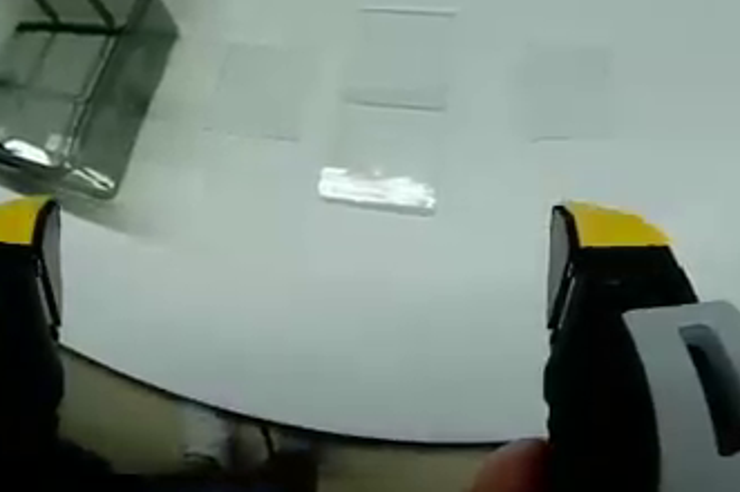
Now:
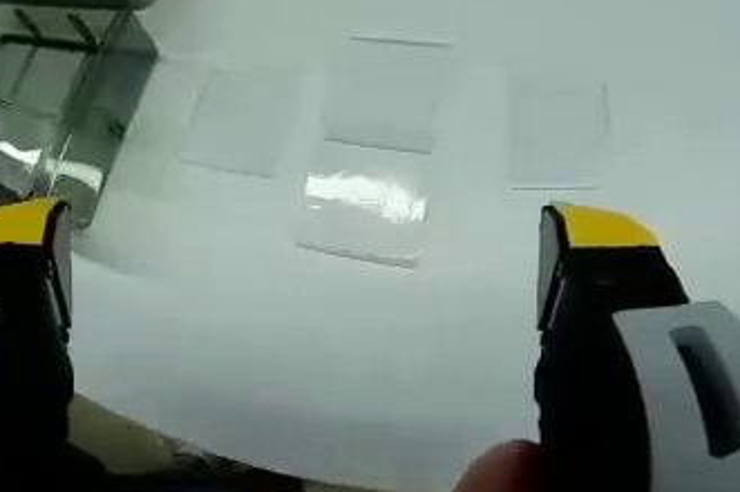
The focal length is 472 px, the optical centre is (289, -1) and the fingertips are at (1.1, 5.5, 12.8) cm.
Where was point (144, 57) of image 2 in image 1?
[164, 36]
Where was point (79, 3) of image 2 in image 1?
out of view
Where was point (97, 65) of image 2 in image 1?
[118, 47]
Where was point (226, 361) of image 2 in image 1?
[255, 321]
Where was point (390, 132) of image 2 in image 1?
[404, 93]
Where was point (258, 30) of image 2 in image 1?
[273, 8]
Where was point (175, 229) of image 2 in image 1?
[198, 196]
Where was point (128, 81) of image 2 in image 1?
[149, 59]
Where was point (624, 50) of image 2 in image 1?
[618, 20]
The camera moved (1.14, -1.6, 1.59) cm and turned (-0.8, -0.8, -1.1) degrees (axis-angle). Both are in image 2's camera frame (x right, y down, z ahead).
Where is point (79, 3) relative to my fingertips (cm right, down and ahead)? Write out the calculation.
In image 1: out of view, so can't triangulate
Estimated depth ≈ 25.1 cm
Right of the camera ≈ -12.0 cm
Down from the camera ≈ 0.2 cm
Offset = (right, down, depth) − fingertips = (-12.0, 0.2, 25.1) − (1.1, 5.5, 12.8) = (-13.1, -5.3, 12.3) cm
Is that point where the fingertips would close? no
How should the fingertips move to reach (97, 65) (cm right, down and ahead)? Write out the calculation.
In image 1: (118, 47)
Lens distortion: too large to triangulate
Estimated depth ≈ 20.4 cm
Right of the camera ≈ -8.9 cm
Down from the camera ≈ 3.1 cm
Offset = (right, down, depth) − fingertips = (-8.9, 3.1, 20.4) − (1.1, 5.5, 12.8) = (-10.0, -2.4, 7.6) cm
Is that point where the fingertips would close? no
